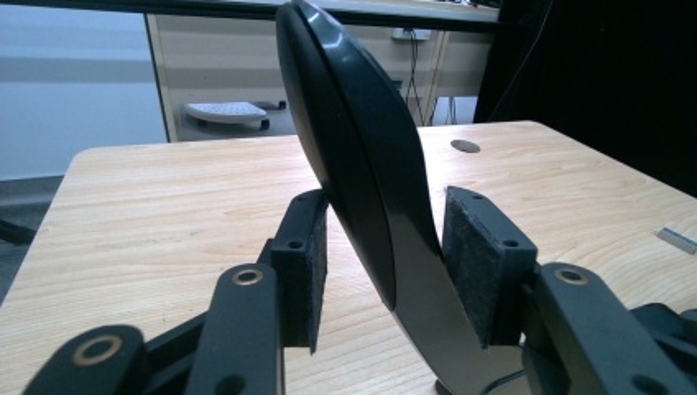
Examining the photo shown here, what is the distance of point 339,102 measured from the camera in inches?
3.00

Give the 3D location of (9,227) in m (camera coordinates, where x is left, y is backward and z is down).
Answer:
(1.037, -1.080, 0.093)

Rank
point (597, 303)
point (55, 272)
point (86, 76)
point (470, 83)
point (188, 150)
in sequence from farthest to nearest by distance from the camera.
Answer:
point (470, 83) > point (86, 76) > point (188, 150) > point (55, 272) > point (597, 303)

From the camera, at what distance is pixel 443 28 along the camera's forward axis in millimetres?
1266

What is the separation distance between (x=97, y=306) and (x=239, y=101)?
131.5cm

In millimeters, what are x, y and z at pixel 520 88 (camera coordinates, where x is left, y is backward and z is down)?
(-662, -1373, -423)

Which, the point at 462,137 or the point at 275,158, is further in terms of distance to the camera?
the point at 462,137

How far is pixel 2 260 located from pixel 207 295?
1204 mm

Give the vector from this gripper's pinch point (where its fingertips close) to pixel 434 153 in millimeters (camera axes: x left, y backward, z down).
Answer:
(-122, -435, -74)

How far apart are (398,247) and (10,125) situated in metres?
1.490

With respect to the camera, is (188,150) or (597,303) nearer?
(597,303)

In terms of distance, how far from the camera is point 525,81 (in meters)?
1.360

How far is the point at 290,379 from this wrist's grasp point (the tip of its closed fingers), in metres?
0.171

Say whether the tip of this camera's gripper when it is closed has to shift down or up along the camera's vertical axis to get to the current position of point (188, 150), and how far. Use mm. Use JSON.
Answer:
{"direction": "up", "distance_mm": 70}

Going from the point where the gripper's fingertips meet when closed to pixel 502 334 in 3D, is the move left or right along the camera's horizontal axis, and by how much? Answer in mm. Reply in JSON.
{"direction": "right", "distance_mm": 24}

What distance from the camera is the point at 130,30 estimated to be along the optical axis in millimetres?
1112

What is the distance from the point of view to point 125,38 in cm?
111.5

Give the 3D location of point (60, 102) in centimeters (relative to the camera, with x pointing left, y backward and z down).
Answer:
(91.5, -112.0, -29.9)

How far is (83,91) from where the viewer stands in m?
1.132

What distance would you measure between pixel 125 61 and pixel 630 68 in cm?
163.8

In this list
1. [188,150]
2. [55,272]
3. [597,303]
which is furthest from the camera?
[188,150]

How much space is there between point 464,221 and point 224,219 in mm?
316

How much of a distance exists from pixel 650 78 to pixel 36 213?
205.3cm

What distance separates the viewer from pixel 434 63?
5.220 feet

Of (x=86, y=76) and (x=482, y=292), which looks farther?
(x=86, y=76)

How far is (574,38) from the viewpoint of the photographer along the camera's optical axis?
50.49 inches

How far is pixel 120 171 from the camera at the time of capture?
41.5cm
